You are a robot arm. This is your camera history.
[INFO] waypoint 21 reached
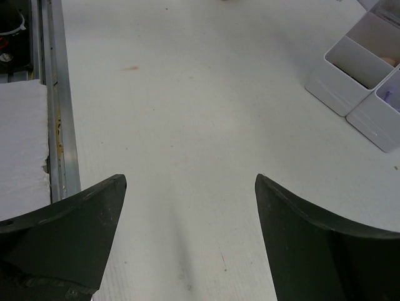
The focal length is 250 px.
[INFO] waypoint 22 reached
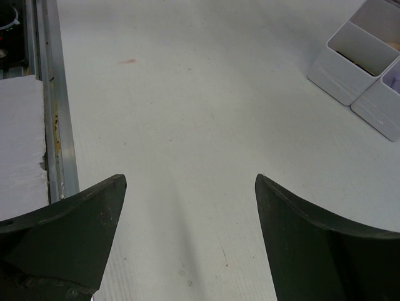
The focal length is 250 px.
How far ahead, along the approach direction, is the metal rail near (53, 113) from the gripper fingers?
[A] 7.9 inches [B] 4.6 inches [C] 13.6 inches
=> [A] 7.9 inches
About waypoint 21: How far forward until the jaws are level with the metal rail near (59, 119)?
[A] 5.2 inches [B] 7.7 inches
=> [B] 7.7 inches
